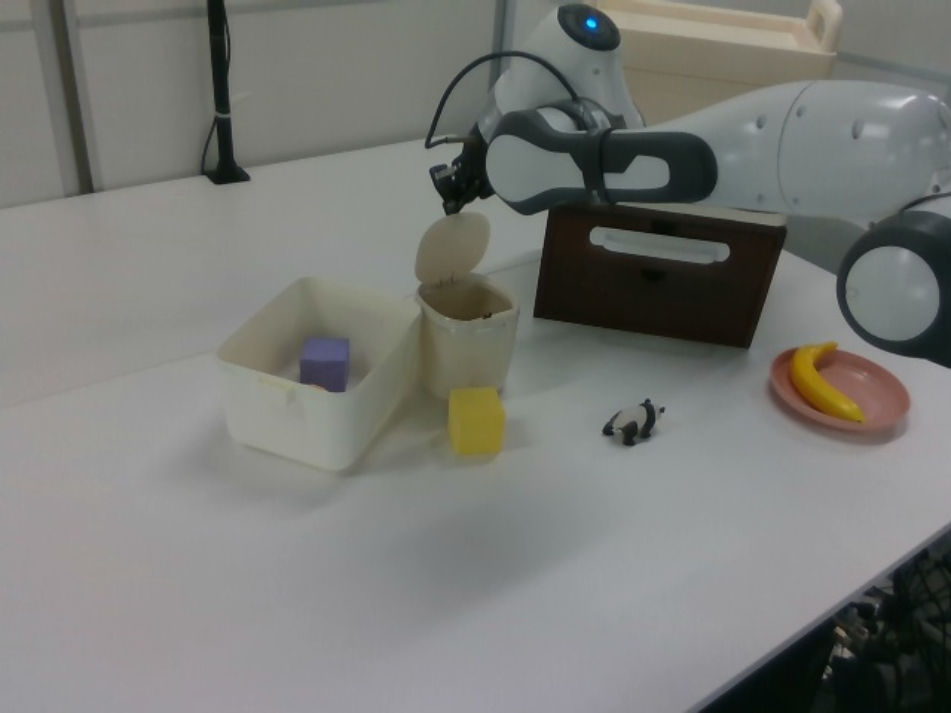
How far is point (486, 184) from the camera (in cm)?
112.8
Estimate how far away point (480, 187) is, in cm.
113.5
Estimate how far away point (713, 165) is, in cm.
75.0
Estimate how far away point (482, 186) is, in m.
1.13
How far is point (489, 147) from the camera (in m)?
0.89
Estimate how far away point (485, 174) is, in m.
1.07
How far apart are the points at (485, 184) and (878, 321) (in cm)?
59.5
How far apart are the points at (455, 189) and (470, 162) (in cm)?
8.3
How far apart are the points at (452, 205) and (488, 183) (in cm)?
7.5
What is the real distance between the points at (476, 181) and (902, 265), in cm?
59.1
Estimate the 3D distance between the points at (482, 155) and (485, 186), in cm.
8.4
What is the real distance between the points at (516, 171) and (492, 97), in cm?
16.8
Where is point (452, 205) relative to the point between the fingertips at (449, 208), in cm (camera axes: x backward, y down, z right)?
2.1, 0.0, 0.4
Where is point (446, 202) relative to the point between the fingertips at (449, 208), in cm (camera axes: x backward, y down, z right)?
2.2, -0.4, -0.3
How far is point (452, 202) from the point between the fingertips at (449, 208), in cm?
3.1
